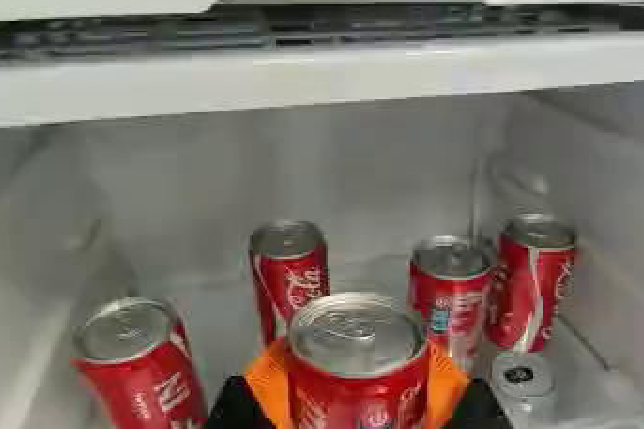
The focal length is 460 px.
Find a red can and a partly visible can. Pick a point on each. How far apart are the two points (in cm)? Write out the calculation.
Red can: pixel (538, 250), depth ~ 32.1 cm
Partly visible can: pixel (448, 265), depth ~ 30.7 cm
Offset in the image plane ~ 6.7 cm
Depth offset = 32.1 - 30.7 = 1.4 cm
Distance = sqrt(offset in the image plane**2 + depth offset**2) = sqrt(6.7**2 + 1.4**2) = 6.8 cm
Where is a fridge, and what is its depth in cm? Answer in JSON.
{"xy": [608, 31], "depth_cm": 17.0}
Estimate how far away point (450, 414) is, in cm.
15.1
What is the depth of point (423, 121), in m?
0.45
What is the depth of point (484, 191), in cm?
49.4
